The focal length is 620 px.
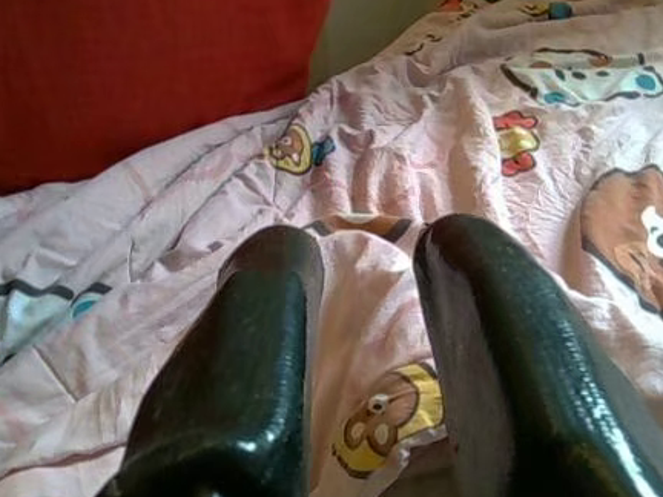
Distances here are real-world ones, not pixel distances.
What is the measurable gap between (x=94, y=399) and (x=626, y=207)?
0.492 meters

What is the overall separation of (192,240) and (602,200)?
39.2 cm

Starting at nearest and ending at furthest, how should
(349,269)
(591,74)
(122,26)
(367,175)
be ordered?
(349,269), (122,26), (367,175), (591,74)

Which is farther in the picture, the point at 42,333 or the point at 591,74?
the point at 591,74

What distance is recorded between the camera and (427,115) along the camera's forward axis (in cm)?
73.8

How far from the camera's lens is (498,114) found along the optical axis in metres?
0.743

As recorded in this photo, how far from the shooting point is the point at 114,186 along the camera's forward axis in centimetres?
57.8

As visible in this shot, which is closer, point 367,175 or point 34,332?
point 34,332

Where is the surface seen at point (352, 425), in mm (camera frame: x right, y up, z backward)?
(11, -95, -326)

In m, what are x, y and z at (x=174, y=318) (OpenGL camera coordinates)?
(-0.122, -0.054, -0.477)

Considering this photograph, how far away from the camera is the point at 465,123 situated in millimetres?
709

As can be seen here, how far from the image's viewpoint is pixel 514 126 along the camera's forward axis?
2.349ft

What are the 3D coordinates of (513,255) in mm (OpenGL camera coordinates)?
(24, -1, -79)

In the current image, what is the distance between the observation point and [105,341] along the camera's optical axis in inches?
18.18

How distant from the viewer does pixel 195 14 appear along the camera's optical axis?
22.83 inches

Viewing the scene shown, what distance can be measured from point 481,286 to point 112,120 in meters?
0.582

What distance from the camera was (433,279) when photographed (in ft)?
0.316

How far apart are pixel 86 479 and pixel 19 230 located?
0.805 ft

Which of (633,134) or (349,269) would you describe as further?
(633,134)

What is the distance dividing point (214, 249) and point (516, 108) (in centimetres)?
42.3

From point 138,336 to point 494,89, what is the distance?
0.549 meters

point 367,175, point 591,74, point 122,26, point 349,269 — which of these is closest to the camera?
point 349,269

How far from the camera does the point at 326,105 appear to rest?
2.485ft
